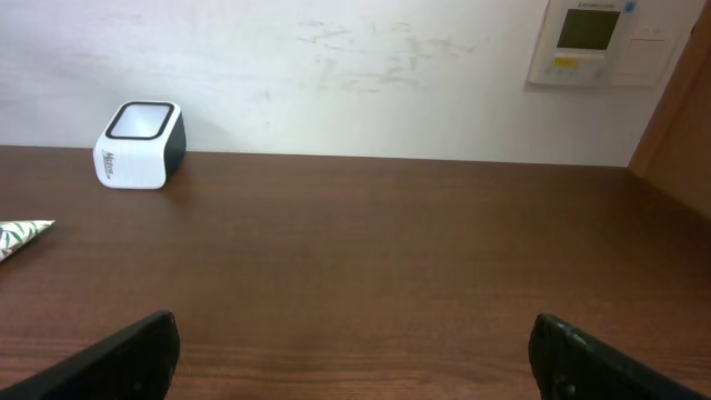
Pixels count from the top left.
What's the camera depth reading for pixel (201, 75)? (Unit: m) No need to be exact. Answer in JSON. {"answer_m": 0.56}
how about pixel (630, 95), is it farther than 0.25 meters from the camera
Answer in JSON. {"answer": true}
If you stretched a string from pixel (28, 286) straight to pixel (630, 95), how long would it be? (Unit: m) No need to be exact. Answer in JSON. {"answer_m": 0.86}
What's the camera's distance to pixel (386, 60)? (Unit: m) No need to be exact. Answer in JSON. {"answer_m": 0.56}
